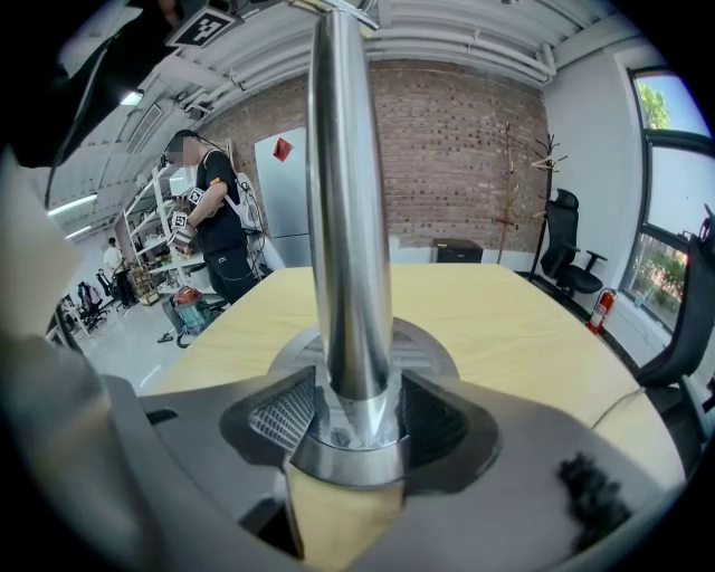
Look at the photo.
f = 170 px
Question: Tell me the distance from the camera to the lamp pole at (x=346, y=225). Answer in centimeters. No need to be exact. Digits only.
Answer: 7

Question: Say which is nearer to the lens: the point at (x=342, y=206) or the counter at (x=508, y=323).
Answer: point at (x=342, y=206)

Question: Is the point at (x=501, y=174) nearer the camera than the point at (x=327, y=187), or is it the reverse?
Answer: point at (x=327, y=187)

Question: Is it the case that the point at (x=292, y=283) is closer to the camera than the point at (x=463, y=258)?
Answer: Yep

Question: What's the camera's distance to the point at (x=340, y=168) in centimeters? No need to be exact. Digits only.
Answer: 7

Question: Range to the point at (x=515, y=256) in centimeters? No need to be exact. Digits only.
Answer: 169

